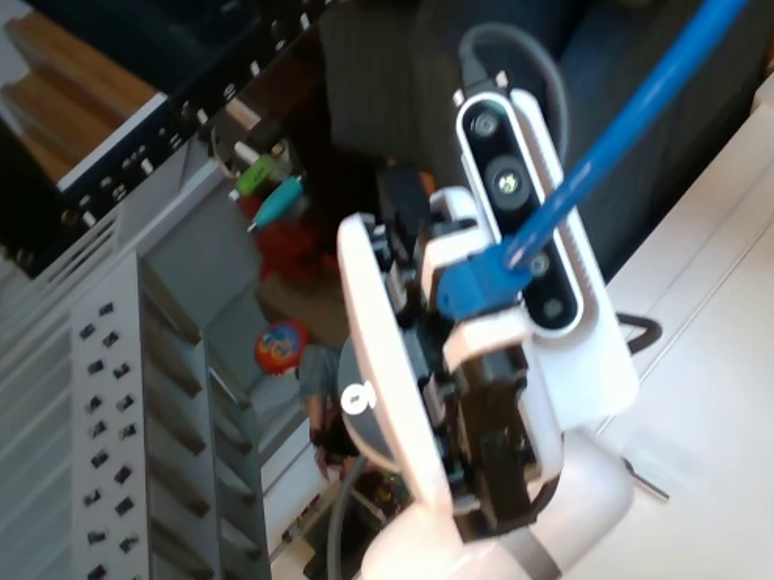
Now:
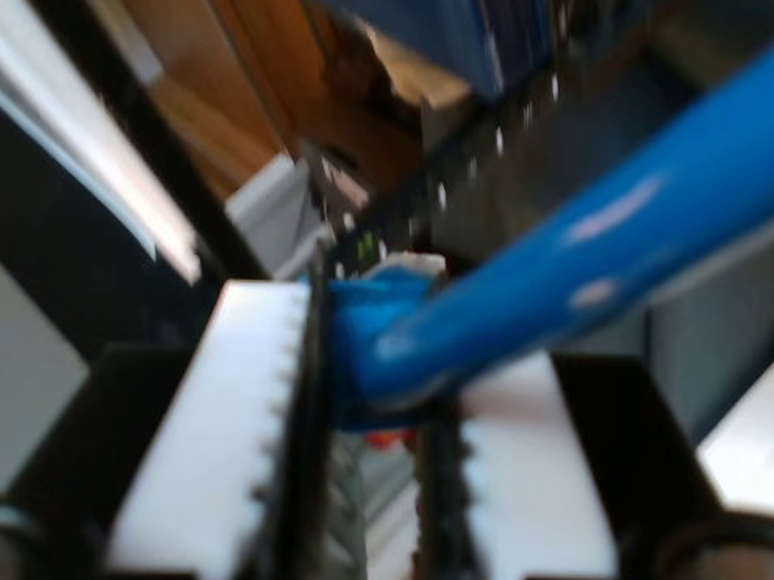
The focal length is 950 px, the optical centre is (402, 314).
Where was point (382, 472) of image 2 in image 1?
[276, 407]
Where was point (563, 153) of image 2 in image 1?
[471, 0]
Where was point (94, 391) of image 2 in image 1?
on the gripper
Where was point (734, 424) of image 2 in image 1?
[617, 287]
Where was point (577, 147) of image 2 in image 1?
out of view
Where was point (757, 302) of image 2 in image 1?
[637, 164]
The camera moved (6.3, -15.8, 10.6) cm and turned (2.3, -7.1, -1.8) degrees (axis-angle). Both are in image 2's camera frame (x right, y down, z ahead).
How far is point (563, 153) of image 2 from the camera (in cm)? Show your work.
Match in image 1: (471, 0)
Lens distortion: small
Corrected for the turn = (471, 0) rotated by (-2.3, 7.1, 1.8) degrees = (599, 41)
Disparity in y = 41 - 153 = -112 px
Pixels from centre = 41 - 314 = -273 px
Depth = (focal length * move down - pixels from centre * move ahead) / disparity = (950 * (-15.8) - (-273) * 10.6) / (-112) = (-15010 - (-2893.8)) / (-112) = -12116.2 / (-112) = 108.2 cm
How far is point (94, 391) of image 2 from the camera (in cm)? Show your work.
Match in image 1: it moves with the camera, so can't triangulate
Estimated depth ~ 8.8 cm
